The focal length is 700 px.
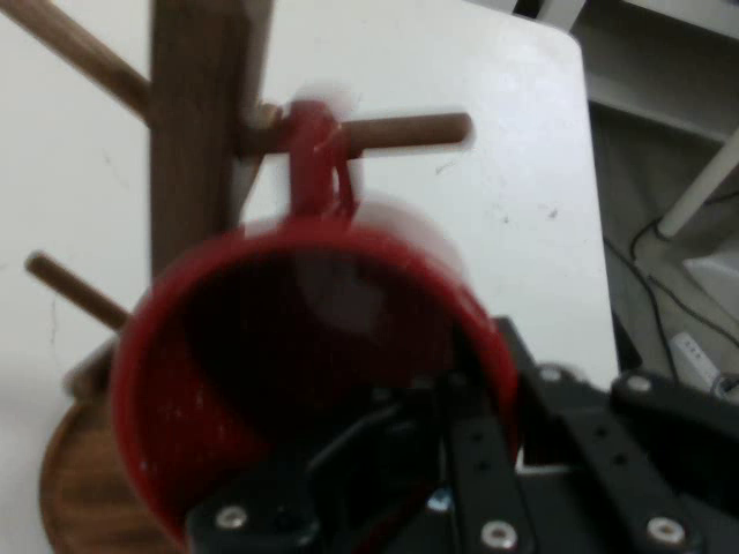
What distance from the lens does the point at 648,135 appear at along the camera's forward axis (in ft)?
5.198

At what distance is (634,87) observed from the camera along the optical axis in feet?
4.374

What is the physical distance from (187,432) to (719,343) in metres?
1.274

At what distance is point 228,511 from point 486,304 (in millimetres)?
416

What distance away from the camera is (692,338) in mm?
1245

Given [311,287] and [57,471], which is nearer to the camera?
[311,287]

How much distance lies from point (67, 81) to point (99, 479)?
32.3cm

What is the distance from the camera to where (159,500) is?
16.9 cm

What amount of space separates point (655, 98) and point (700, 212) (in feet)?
0.969

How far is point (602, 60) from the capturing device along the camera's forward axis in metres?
1.356

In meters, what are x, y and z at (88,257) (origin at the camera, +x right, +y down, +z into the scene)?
(-0.183, -0.012, 0.457)

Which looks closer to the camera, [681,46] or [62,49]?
[62,49]

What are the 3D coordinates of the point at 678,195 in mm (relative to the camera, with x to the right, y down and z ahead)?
(653, -171, 1494)

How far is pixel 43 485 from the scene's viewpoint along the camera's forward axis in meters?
0.348

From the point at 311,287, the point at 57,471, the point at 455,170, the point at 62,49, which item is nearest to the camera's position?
the point at 62,49

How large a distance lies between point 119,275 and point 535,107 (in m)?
0.409

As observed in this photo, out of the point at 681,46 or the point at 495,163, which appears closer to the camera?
the point at 495,163

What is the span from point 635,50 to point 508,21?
31.46 inches

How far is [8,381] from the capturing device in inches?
15.75

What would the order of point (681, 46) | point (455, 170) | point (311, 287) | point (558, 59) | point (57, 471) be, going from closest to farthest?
point (311, 287) < point (57, 471) < point (455, 170) < point (558, 59) < point (681, 46)

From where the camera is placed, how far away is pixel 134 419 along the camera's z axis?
0.163 metres

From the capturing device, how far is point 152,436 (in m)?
0.173

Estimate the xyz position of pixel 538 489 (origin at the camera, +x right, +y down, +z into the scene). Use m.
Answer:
(0.028, 0.035, 0.116)
